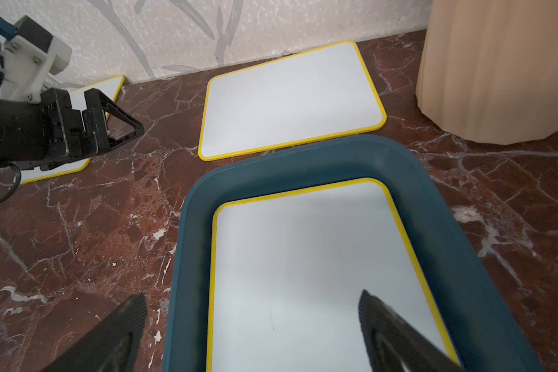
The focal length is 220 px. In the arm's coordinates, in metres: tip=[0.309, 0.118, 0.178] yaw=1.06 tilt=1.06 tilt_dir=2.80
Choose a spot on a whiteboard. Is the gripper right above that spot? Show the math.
Whiteboard: at (300, 270)
Spot straight below the gripper: (293, 320)
Gap right in the image ≈ 0.011 m
Gap up in the image ≈ 0.043 m
Image right, in the arm's axes = (cos(yaw), sin(yaw)) = (cos(1.06), sin(1.06)) = (0.489, 0.872)
Image up, in the arm's axes = (-sin(yaw), cos(yaw)) = (-0.872, 0.489)
Move = gap right * image right + gap up * image up = 0.011 * (0.489, 0.872) + 0.043 * (-0.872, 0.489) = (-0.032, 0.031) m
Target = tip + move = (0.309, 0.118) + (-0.032, 0.031) = (0.277, 0.149) m
Length of the move = sqrt((-0.032)^2 + 0.031^2) = 0.045 m
Lined up (within 0.02 m)? 0.045 >= 0.02, so no
